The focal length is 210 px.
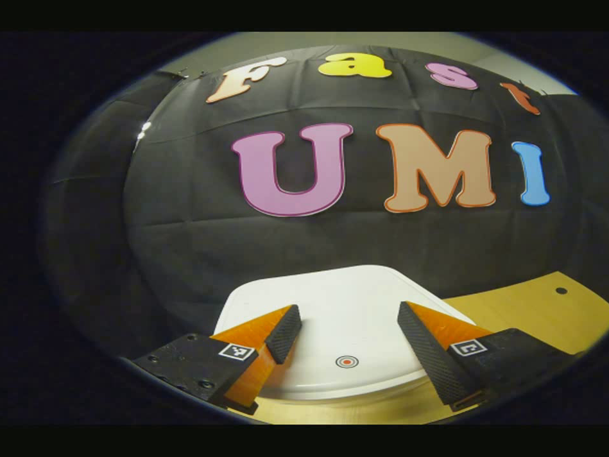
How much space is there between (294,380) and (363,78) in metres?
0.65

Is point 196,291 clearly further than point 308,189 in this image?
Yes

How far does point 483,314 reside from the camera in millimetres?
319

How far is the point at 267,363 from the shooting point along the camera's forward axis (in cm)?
8.2

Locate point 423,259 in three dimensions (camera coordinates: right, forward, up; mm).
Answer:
(320, 472, -98)

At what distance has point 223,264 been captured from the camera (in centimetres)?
55.8

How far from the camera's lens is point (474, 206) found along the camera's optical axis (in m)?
0.39

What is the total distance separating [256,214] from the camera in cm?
51.8

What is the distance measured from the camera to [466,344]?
0.05m

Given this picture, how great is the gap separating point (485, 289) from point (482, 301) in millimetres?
131

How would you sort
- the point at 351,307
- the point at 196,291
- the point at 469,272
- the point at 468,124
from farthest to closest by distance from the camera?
the point at 196,291, the point at 469,272, the point at 468,124, the point at 351,307

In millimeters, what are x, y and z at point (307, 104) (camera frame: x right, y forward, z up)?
(-11, 427, 355)

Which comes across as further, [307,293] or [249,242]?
[249,242]

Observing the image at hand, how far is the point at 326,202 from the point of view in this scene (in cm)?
48.1

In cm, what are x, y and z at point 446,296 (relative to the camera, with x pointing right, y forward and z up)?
(43.6, 48.6, -24.8)

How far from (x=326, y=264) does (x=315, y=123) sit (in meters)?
0.41

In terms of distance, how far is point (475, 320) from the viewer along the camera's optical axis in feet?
1.02

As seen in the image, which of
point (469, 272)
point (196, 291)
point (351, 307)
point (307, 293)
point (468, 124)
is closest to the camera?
point (351, 307)

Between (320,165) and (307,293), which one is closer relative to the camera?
(307,293)

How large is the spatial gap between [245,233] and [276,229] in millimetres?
90

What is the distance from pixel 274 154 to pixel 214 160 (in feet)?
0.62

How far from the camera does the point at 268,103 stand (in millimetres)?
446

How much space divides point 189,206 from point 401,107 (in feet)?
2.15
